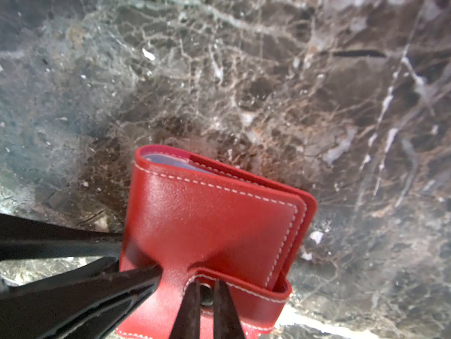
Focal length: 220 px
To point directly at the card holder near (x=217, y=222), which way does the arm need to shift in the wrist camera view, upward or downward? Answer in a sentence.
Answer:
To aim directly at the card holder near (x=217, y=222), the end effector must shift, in its own camera frame, up.
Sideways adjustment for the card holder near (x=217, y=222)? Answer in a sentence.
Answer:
The lateral move that lines the hand up with the card holder near (x=217, y=222) is 0.6cm to the right.
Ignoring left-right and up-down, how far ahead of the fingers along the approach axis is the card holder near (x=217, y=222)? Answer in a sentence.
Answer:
The along-axis distance from the fingertips to the card holder near (x=217, y=222) works out to 0.8cm.
